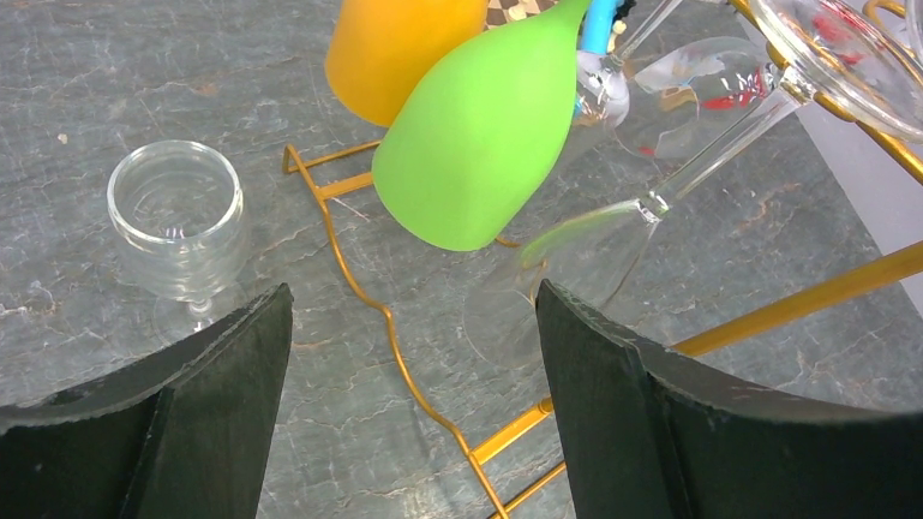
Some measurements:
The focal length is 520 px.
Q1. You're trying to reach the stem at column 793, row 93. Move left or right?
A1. Going by the photo, right.

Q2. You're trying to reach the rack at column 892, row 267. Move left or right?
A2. Going by the photo, right.

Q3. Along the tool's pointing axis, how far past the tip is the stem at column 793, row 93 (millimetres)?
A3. The stem at column 793, row 93: 51 millimetres.

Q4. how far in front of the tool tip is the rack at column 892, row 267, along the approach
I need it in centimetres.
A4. Approximately 3 centimetres.

